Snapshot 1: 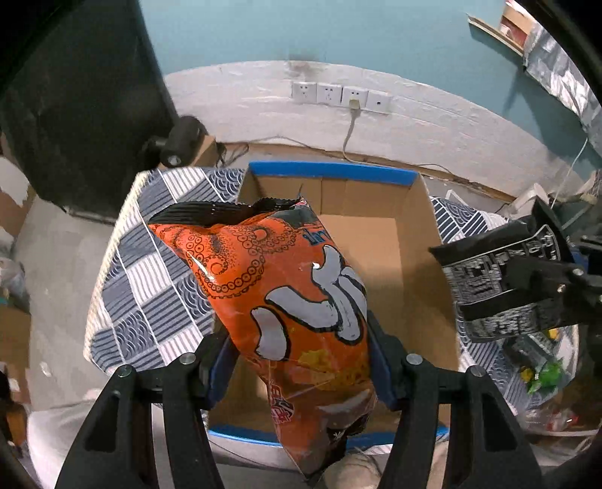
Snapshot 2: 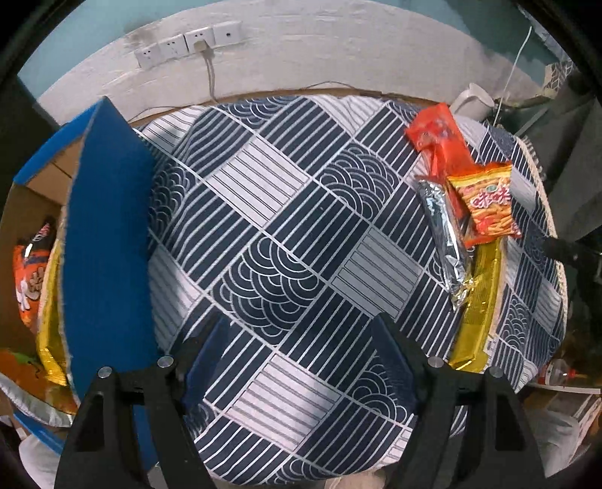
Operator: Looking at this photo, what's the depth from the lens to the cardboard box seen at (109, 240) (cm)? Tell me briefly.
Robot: About 13.1 cm.
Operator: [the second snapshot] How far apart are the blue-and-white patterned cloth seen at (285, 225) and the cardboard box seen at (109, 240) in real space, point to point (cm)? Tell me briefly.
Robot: Looks like 15.3 cm.
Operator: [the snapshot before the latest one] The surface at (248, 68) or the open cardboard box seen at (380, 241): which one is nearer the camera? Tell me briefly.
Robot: Closer: the open cardboard box seen at (380, 241)
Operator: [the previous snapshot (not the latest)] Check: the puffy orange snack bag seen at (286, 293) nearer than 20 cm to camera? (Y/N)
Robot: Y
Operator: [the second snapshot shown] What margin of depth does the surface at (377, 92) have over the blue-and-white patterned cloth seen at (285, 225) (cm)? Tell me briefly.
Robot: 48.6 cm behind.
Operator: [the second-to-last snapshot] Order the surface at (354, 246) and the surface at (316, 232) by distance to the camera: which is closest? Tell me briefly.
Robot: It's the surface at (316, 232).
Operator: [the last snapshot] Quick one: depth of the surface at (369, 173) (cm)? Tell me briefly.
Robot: 22.9 cm from the camera.
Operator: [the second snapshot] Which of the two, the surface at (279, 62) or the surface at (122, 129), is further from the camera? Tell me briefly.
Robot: The surface at (279, 62), by depth.
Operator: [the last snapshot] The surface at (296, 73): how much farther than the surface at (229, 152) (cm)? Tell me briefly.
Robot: About 39.7 cm.
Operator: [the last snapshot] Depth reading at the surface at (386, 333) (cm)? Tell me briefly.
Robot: That's 9.3 cm.
